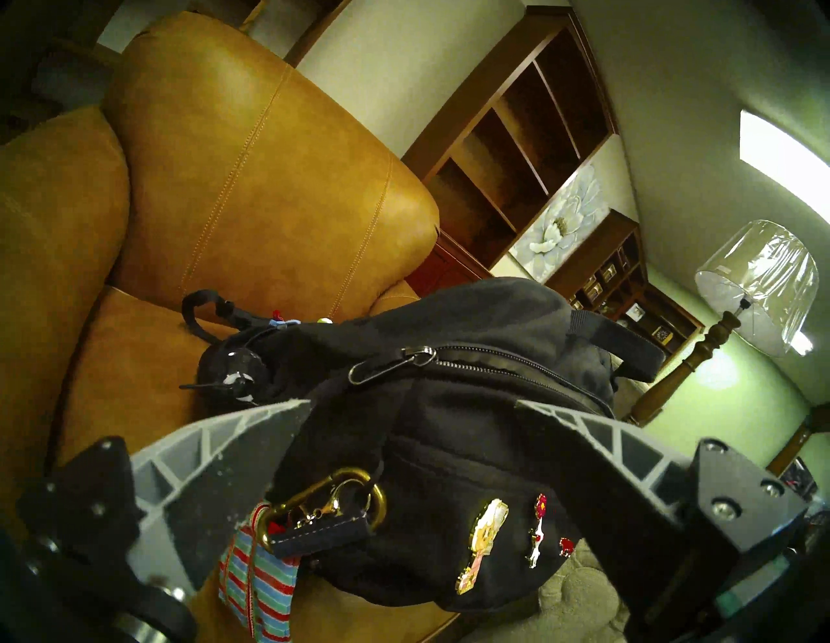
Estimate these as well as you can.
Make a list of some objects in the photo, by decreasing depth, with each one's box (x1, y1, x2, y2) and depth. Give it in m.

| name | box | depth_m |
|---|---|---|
| wooden bookshelf | [546, 210, 703, 361] | 3.241 |
| white flower painting | [509, 164, 610, 283] | 2.638 |
| wooden bookshelf | [403, 6, 616, 296] | 1.782 |
| red enamel pin | [527, 494, 546, 569] | 0.188 |
| gold enamel pin | [456, 498, 508, 595] | 0.155 |
| black backpack | [183, 278, 664, 611] | 0.150 |
| striped fabric pouch | [219, 502, 300, 643] | 0.149 |
| brass carabiner | [255, 467, 387, 553] | 0.147 |

